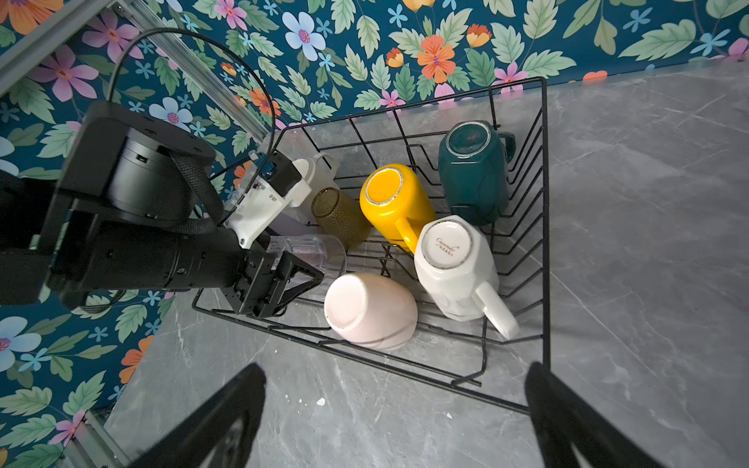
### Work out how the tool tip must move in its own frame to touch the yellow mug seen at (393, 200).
right: 0.006 metres, then down: 0.021 metres, then forward: 0.221 metres

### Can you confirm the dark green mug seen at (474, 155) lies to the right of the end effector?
yep

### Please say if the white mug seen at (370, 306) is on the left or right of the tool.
left

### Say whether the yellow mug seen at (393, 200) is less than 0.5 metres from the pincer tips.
yep

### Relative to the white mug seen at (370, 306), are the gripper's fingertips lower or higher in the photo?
lower

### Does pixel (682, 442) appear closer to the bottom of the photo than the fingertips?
yep

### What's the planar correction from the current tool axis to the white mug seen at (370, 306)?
left: 0.017 metres, then down: 0.092 metres

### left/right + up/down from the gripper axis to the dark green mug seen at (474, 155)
right: 0.087 metres, then up: 0.030 metres

